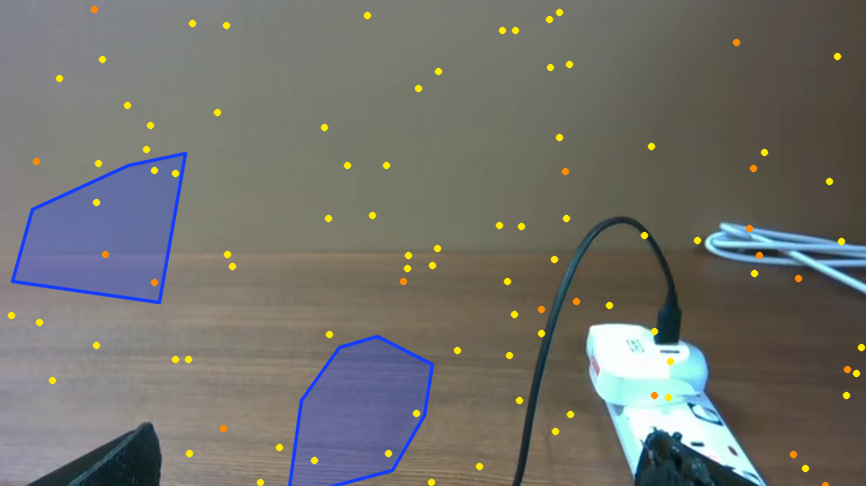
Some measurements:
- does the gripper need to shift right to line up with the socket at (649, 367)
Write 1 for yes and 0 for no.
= 1
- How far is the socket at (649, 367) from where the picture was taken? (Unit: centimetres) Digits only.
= 32
